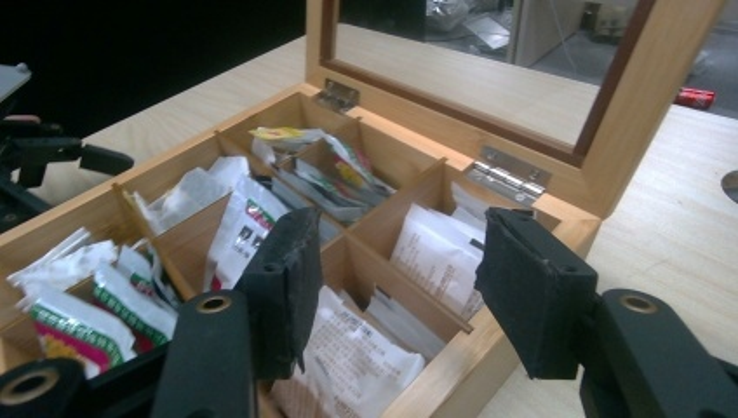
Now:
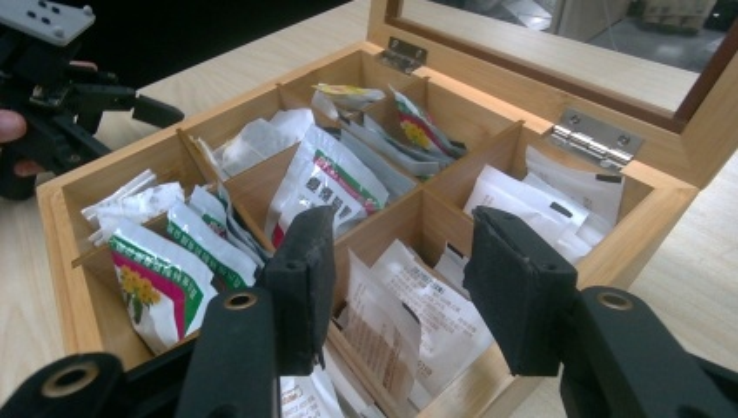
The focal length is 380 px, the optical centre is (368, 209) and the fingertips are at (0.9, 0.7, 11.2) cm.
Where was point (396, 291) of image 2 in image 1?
[327, 337]
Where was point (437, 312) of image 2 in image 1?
[365, 356]
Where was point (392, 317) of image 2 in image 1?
[315, 368]
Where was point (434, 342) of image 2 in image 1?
[361, 387]
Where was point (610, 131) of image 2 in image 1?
[522, 166]
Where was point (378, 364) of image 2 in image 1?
[307, 415]
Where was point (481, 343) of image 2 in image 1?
[404, 386]
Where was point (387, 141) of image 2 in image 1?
[315, 187]
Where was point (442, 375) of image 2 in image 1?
out of view
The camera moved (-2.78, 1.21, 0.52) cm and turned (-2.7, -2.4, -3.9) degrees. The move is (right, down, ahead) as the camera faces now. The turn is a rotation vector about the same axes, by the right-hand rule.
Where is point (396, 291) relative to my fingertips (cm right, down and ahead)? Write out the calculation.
Same point in image 1: (327, 337)
Lens distortion: small
Without the rotation = (327, 337) rotated by (2.7, 2.4, 3.9) degrees = (336, 314)
Parallax in x = 336 - 396 = -60 px
Pixels from centre = 336 - 368 = -32 px
Depth = (focal length * move right - pixels from centre * move ahead) / parallax = (380 * (-2.78) - (-32) * 0.52) / (-60) = (-1056.4 - (-16.64)) / (-60) = -1039.76 / (-60) = 17.3 cm
Right of the camera = (x - centre x) * depth / focal length = (396 - 368) * 17.3 / 380 = 1.3 cm
Down from the camera = (y - centre y) * depth / focal length = (291 - 209) * 17.3 / 380 = 3.7 cm
Offset = (right, down, depth) - fingertips = (1.3, 3.7, 17.3) - (0.9, 0.7, 11.2) = (0.4, 3.0, 6.1) cm
Would the fingertips close on that exact spot? no
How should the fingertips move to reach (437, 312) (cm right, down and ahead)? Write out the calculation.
Same point in image 1: (365, 356)
Lens distortion: small
Without the rotation = (365, 356) rotated by (2.7, 2.4, 3.9) degrees = (372, 336)
Parallax in x = 372 - 437 = -65 px
Pixels from centre = 372 - 368 = 4 px
Depth = (focal length * move right - pixels from centre * move ahead) / parallax = (380 * (-2.78) - 4 * 0.52) / (-65) = (-1056.4 - 2.08) / (-65) = -1058.48 / (-65) = 16.3 cm
Right of the camera = (x - centre x) * depth / focal length = (437 - 368) * 16.3 / 380 = 3.0 cm
Down from the camera = (y - centre y) * depth / focal length = (312 - 209) * 16.3 / 380 = 4.4 cm
Offset = (right, down, depth) - fingertips = (3.0, 4.4, 16.3) - (0.9, 0.7, 11.2) = (2.1, 3.7, 5.1) cm
Would the fingertips close on that exact spot? no
